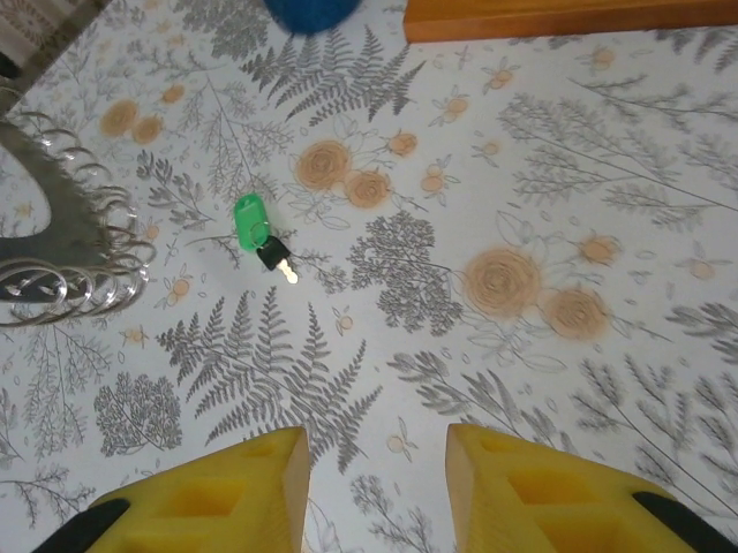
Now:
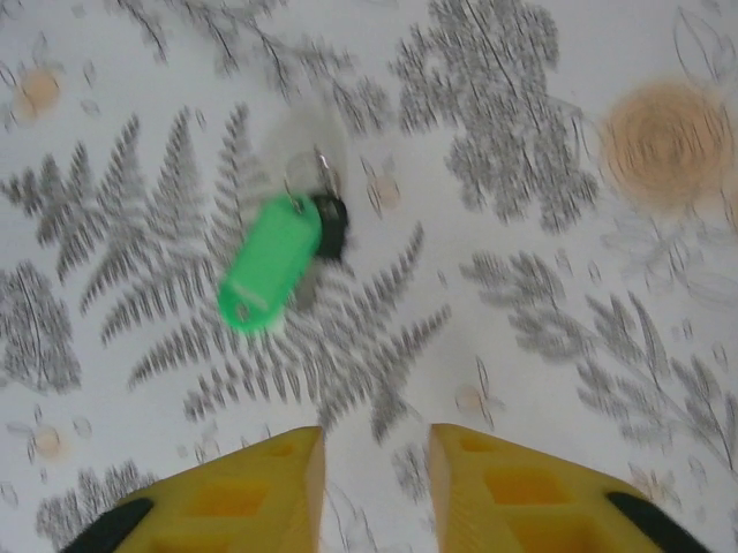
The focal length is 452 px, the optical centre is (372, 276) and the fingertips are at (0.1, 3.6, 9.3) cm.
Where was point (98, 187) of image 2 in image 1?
[202, 334]
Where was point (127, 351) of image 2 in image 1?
[207, 423]
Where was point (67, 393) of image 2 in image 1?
[174, 449]
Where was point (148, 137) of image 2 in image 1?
[227, 307]
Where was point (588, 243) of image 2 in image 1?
[460, 342]
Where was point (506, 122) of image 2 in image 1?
[409, 280]
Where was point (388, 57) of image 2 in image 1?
[346, 254]
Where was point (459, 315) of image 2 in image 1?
[387, 390]
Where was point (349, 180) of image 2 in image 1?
[325, 319]
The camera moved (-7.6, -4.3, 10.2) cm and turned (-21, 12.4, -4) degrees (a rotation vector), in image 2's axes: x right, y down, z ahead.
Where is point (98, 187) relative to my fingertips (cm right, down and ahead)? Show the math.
Match in image 1: (202, 334)
Lens distortion: too large to triangulate
Depth ≈ 15.3 cm
Right of the camera ≈ -9.4 cm
Down from the camera ≈ -3.1 cm
From the fingertips = (right, down, depth) − fingertips = (-9.4, -3.1, 15.3) − (0.1, 3.6, 9.3) = (-9.5, -6.7, 6.0) cm
Between the fingers? no
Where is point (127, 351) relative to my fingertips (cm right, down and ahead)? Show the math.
Match in image 1: (207, 423)
Lens distortion: small
Without the rotation = (207, 423) rotated by (21, -12.4, 4) degrees = (90, 242)
Parallax in y = 242 − 351 = -109 px
Pixels from centre = 242 − 276 = -34 px
Depth = (focal length × move down − pixels from centre × move ahead) ÷ parallax = (452 × (-4.3) − (-34) × 10.2) ÷ (-109) = (-1943.6 − (-346.8)) ÷ (-109) = -1596.8 ÷ (-109) = 14.6 cm
Right of the camera = (x − centre x) × depth ÷ focal length = (127 − 372) × 14.6 ÷ 452 = -7.9 cm
Down from the camera = (y − centre y) × depth ÷ focal length = (351 − 276) × 14.6 ÷ 452 = 2.4 cm
From the fingertips = (right, down, depth) − fingertips = (-7.9, 2.4, 14.6) − (0.1, 3.6, 9.3) = (-8.0, -1.2, 5.3) cm
Between the fingers? no
